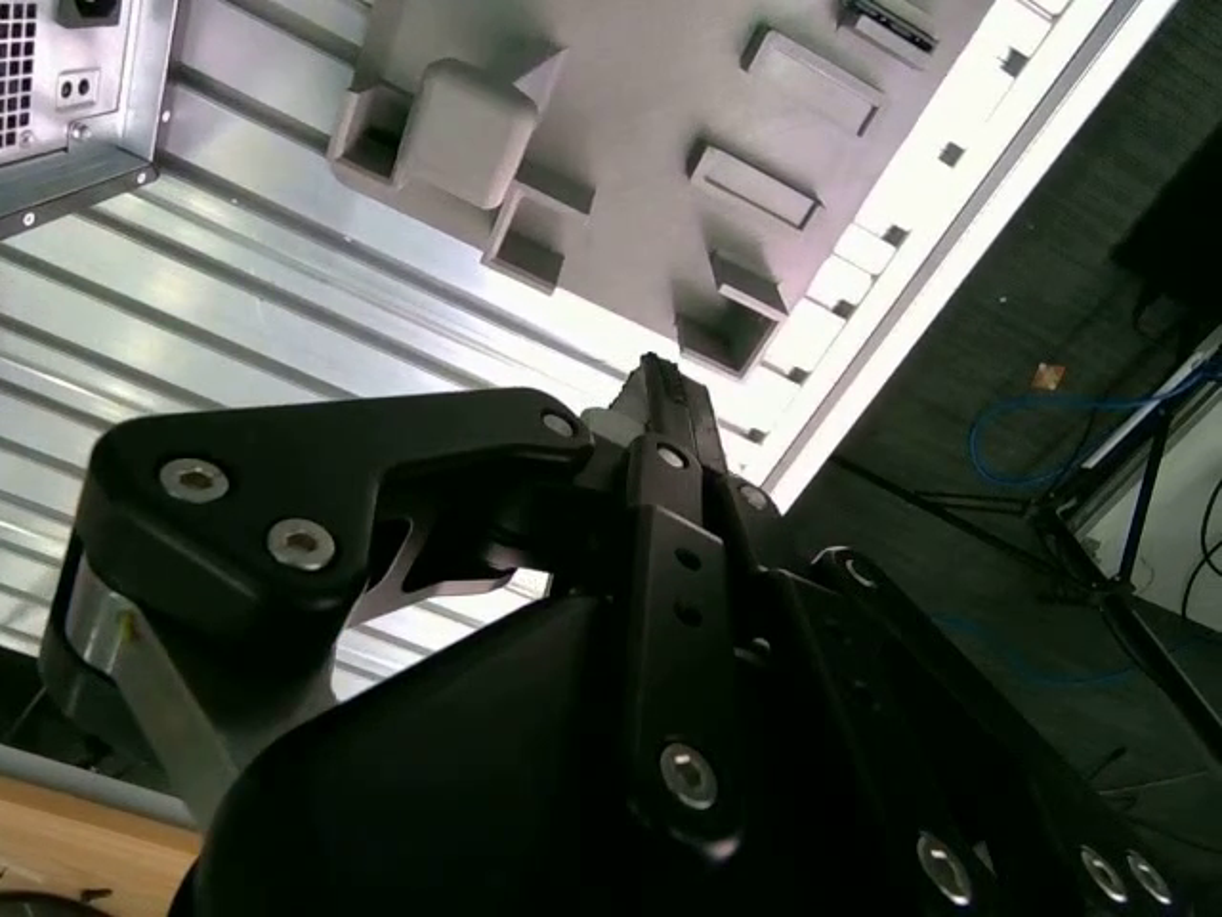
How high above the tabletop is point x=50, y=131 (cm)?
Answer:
5.4 cm
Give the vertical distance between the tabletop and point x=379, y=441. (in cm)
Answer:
26.6 cm
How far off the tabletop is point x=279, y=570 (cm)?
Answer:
29.3 cm
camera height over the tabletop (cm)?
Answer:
34.7 cm
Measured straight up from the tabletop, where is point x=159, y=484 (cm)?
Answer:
28.7 cm
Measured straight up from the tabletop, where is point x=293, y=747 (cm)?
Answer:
30.9 cm
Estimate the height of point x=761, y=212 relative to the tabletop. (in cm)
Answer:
1.8 cm
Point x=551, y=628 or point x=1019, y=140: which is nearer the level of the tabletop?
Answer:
point x=1019, y=140
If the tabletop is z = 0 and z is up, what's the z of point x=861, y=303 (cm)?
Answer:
0.0 cm
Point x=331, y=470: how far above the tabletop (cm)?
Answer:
27.5 cm
